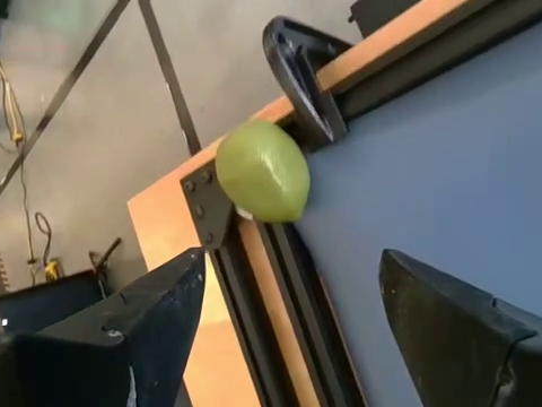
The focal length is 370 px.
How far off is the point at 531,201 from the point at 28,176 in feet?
10.198

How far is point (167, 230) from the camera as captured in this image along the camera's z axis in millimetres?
330

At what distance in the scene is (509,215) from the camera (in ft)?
0.555

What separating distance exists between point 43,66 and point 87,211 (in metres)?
1.013

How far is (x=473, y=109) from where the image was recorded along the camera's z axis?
172mm

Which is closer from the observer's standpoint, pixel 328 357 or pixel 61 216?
pixel 328 357

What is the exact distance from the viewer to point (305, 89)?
0.199m

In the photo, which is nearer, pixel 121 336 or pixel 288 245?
pixel 121 336

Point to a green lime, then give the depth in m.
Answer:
(263, 170), 0.188 m

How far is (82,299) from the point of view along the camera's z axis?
1887 mm

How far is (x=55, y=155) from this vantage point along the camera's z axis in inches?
90.75

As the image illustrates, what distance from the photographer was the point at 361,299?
0.216 m

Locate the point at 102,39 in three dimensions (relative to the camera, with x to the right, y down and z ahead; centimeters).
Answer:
(-86.7, -84.3, 184.0)

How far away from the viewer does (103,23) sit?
5.963 ft

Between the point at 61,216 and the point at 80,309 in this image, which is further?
the point at 61,216

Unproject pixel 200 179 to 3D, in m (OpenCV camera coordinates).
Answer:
(-0.051, -0.017, 0.263)

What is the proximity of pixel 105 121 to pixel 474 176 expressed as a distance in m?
2.027

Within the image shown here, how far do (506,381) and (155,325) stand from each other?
6.4cm
